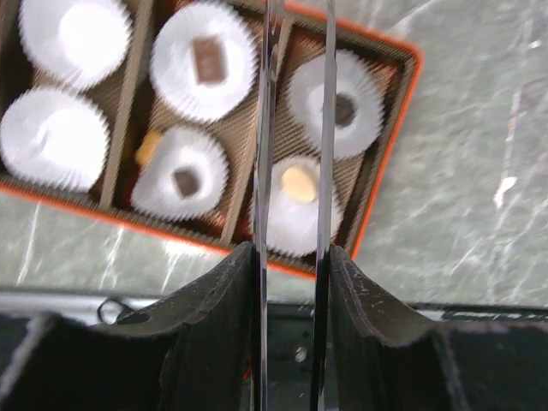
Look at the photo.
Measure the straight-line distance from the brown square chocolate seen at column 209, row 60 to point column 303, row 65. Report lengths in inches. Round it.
roughly 3 in
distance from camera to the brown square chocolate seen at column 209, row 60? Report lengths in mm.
roughly 314 mm
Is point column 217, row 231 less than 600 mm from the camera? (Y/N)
Y
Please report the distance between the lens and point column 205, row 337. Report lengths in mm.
roughly 72 mm
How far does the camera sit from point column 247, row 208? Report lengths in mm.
roughly 320 mm
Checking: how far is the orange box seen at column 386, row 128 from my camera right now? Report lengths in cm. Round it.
roughly 29 cm
